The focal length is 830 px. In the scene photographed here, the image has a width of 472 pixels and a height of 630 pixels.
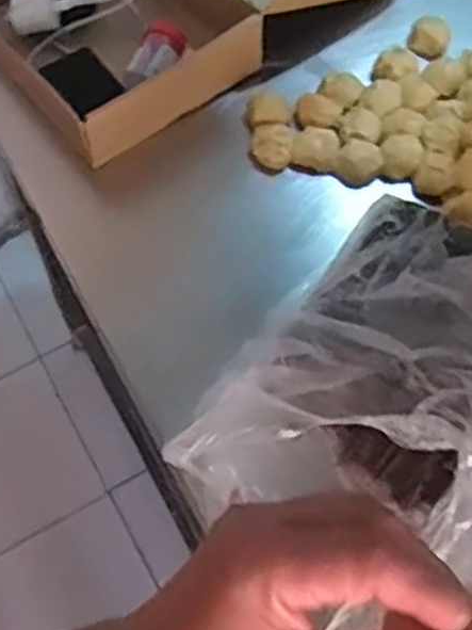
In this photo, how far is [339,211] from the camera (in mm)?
741

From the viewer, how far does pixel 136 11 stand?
32.91 inches

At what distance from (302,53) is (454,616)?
638 mm

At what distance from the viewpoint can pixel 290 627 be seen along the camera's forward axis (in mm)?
315

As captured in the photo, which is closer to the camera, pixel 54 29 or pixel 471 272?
pixel 471 272

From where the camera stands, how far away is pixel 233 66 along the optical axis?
0.786m

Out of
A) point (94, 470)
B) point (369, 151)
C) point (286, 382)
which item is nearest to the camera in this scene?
point (286, 382)

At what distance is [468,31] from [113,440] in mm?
904

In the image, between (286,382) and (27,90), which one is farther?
(27,90)

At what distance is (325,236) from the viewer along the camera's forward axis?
2.384 feet

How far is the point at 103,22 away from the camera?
2.742ft

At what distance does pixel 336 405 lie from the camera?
0.604 meters

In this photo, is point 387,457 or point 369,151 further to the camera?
point 369,151

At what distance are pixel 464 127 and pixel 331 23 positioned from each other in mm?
188

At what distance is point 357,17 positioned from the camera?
2.802 ft

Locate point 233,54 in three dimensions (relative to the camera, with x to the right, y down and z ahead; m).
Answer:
(-0.002, -0.247, 0.778)

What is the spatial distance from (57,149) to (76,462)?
0.771 metres

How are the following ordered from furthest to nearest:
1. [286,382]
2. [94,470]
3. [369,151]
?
[94,470]
[369,151]
[286,382]

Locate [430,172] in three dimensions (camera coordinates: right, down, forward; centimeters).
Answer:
(17.5, -12.8, 74.8)

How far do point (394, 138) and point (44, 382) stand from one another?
3.155 ft

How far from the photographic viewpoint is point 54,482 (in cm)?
144.3

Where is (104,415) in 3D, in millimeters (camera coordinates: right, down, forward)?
(-233, 176, 1487)

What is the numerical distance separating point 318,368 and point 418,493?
113 mm
